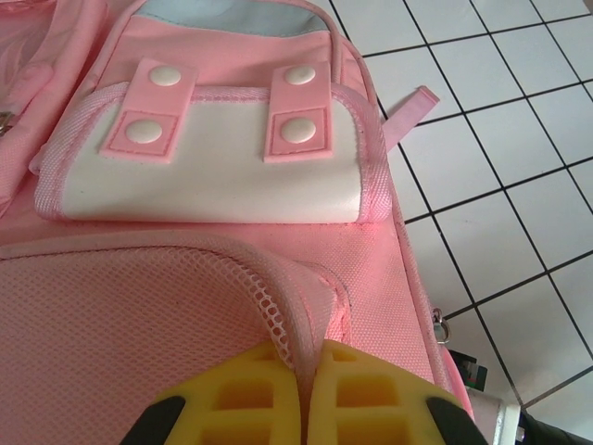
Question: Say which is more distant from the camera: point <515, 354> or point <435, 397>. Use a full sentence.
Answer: Given point <515, 354> and point <435, 397>, the farther one from the lens is point <515, 354>.

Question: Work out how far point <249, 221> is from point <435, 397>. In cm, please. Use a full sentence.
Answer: distance from point <249, 221> to point <435, 397> is roughly 8.4 centimeters

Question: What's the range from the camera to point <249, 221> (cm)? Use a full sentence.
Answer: Point <249, 221> appears at a camera distance of 13.0 centimeters.

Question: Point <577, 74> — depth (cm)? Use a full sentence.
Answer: Point <577, 74> appears at a camera distance of 48.9 centimeters.

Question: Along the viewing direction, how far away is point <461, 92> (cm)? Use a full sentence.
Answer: Point <461, 92> appears at a camera distance of 44.0 centimeters.

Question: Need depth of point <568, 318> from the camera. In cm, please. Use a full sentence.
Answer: The depth of point <568, 318> is 37.6 centimeters.

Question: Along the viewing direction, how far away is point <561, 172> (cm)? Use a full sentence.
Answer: The photo places point <561, 172> at a depth of 43.3 centimeters.

